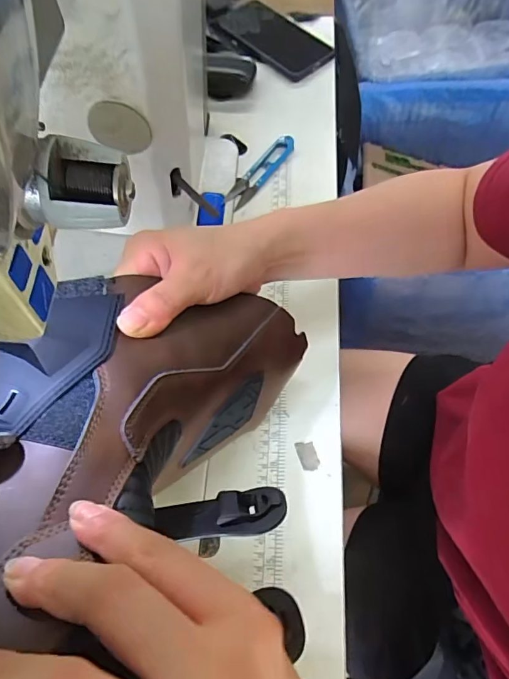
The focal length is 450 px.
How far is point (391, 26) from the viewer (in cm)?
126.2

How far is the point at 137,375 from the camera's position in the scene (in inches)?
9.53

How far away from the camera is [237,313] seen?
30.6cm

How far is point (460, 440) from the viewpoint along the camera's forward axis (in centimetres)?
41.8

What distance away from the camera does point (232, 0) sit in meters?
0.725

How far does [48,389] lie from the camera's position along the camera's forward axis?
21.9 cm

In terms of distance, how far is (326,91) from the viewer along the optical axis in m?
0.609

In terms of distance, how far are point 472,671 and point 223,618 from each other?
42.6 centimetres

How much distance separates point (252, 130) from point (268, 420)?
370mm

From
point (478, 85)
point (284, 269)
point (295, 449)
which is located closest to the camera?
point (284, 269)

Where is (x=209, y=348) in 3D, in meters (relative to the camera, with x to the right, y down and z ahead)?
(-0.028, 0.006, 0.284)

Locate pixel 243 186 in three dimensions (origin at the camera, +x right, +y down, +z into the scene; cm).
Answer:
(-1.2, -17.5, 52.6)

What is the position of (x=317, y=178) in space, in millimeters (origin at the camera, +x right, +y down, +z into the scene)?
(80, -201, 570)

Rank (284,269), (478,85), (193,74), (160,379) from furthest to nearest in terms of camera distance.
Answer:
(478,85), (193,74), (284,269), (160,379)

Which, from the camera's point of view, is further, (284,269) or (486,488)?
(284,269)

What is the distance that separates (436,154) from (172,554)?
109.3 cm

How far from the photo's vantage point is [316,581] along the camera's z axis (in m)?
0.349

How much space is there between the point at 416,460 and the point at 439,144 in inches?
28.83

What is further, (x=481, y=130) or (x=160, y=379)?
(x=481, y=130)

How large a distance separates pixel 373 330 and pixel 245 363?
557 mm

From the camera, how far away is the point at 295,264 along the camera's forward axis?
33.6 centimetres

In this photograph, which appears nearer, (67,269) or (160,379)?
(160,379)

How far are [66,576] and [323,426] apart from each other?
275mm
